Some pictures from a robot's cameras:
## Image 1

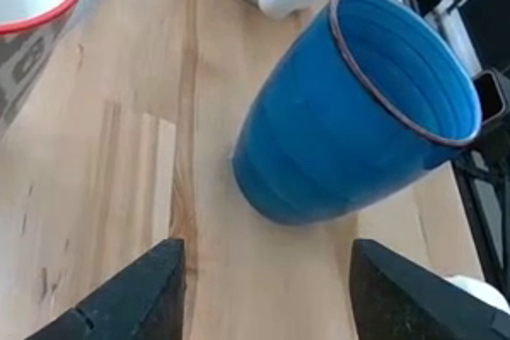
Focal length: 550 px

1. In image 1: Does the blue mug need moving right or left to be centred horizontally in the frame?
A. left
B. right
A. left
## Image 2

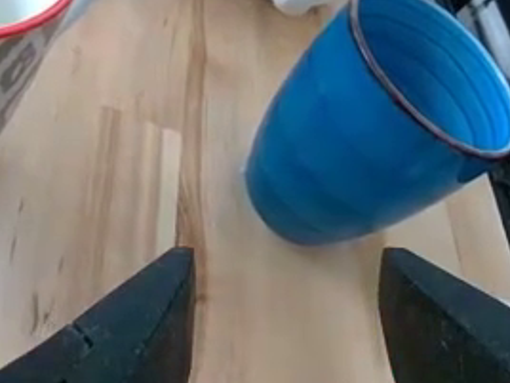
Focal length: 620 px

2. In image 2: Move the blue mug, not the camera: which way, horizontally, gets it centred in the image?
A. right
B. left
B. left
